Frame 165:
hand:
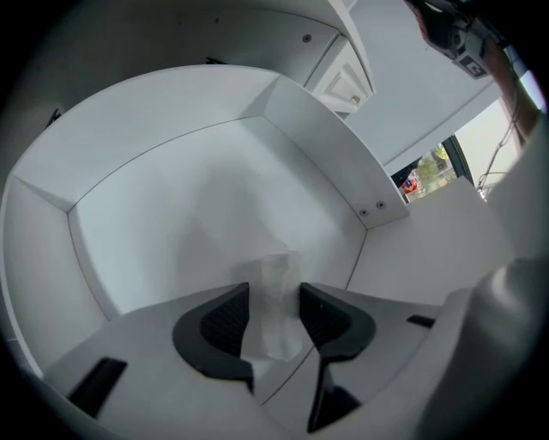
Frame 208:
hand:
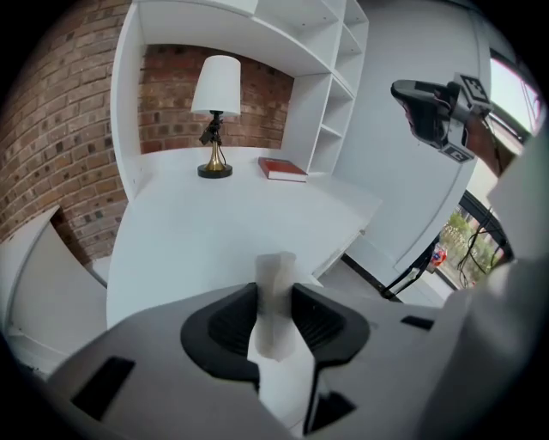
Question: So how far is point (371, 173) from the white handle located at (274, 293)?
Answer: about 45.1in

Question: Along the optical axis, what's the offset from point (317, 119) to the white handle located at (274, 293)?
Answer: about -15.4in

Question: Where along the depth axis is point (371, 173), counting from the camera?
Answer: about 33.2in

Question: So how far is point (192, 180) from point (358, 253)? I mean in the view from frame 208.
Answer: about 52.2in

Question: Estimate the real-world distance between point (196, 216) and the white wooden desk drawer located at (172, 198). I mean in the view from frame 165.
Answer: about 1.1in

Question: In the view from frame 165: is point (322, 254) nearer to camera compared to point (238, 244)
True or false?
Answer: false

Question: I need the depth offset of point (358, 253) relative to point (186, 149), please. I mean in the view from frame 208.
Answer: about 23.9in

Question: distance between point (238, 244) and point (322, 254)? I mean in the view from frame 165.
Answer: about 3.9in

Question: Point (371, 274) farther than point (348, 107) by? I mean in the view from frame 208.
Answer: about 16.0in

